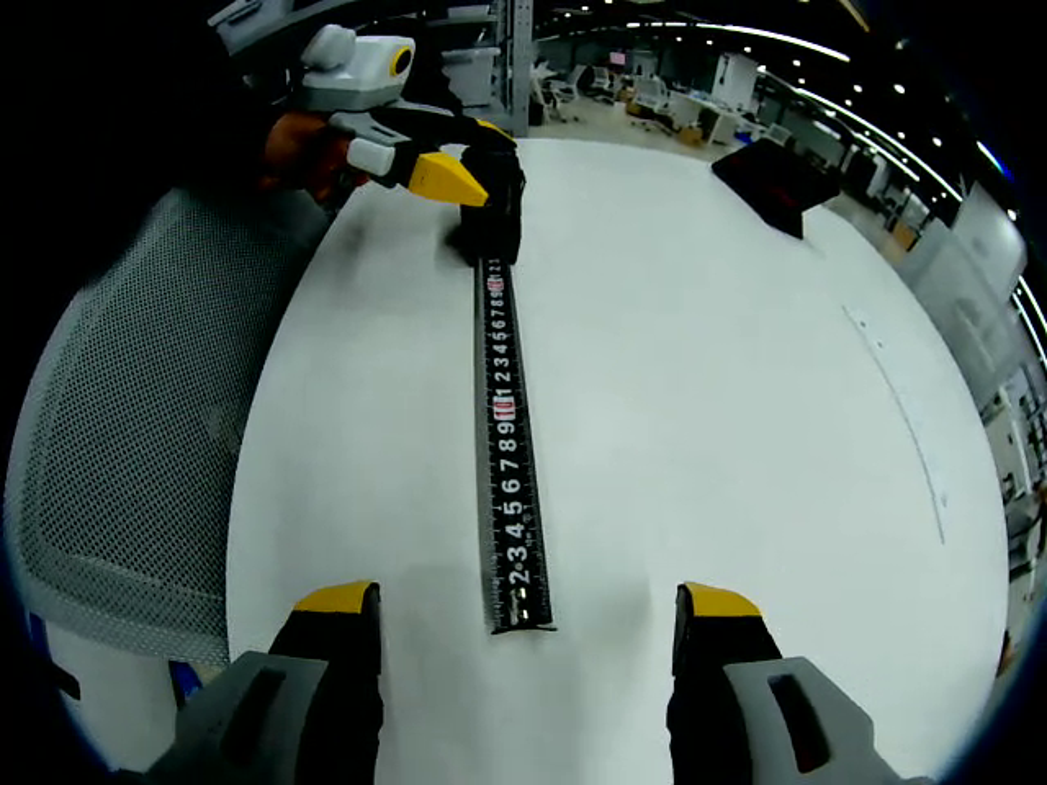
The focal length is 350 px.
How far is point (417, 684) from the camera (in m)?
0.113
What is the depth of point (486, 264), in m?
0.238
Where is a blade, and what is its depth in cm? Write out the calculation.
Location: (503, 426)
Edges: (477, 449), (531, 443)
Span in the image = sqrt((531 - 477)**2 + (449 - 443)**2) = 54 px
Real span ~ 2.6 cm
Distance = focal length * real span / span in the image = 350 * 2.6 / 54 = 16.9 cm
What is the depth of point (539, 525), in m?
0.146
